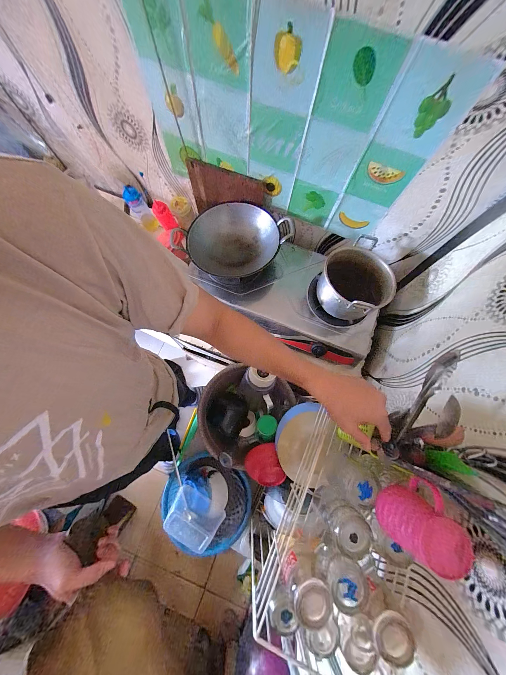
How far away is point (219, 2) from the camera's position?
392 mm

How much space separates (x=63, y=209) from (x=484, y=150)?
734mm

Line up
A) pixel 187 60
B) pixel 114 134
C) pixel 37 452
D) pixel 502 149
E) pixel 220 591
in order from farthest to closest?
pixel 220 591 → pixel 114 134 → pixel 187 60 → pixel 502 149 → pixel 37 452

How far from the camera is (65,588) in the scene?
0.299 meters

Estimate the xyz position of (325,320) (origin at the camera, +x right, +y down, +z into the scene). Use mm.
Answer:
(255, -60, 774)

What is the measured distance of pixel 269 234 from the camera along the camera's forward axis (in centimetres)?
76.2

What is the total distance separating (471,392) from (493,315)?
0.523ft

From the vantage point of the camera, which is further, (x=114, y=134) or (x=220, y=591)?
(x=220, y=591)

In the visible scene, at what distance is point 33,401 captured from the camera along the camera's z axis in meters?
0.179

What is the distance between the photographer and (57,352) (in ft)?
0.606

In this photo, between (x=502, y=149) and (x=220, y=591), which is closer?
(x=502, y=149)

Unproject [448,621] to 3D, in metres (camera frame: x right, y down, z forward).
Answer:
(0.291, 0.424, 0.326)

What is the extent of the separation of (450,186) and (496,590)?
748 mm

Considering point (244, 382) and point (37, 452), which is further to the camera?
point (244, 382)

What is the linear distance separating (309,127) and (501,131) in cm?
37.1

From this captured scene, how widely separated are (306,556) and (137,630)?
276 mm

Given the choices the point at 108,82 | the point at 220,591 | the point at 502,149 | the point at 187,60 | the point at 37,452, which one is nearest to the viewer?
the point at 37,452

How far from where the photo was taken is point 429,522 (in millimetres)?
305

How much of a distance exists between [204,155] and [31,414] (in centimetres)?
81.8

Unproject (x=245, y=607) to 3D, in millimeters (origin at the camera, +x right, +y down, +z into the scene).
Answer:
(-36, 1318, 1068)

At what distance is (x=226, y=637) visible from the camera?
1057mm

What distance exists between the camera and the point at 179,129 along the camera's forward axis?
640 mm

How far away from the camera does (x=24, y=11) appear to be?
1.702 ft
